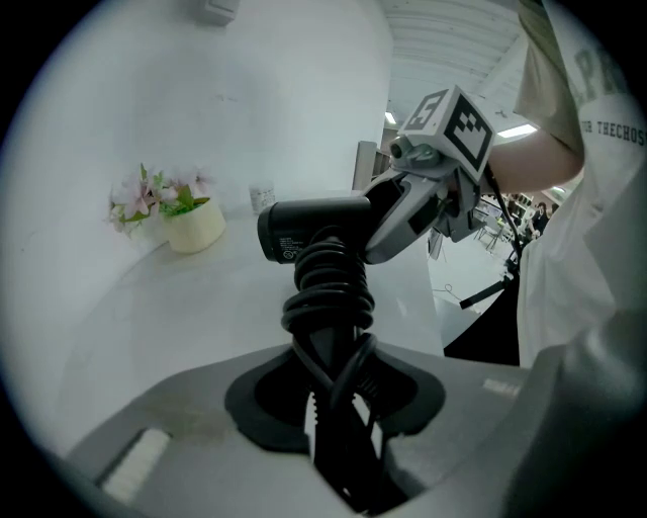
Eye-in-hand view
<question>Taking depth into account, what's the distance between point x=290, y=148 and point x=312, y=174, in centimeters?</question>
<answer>20.0 centimeters</answer>
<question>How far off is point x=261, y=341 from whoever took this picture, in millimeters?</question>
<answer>148 millimeters</answer>
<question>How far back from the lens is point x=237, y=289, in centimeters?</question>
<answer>19.8 centimeters</answer>
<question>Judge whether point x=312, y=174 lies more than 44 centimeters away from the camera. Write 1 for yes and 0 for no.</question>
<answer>1</answer>
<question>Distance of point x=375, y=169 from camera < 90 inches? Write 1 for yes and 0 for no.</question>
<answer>1</answer>
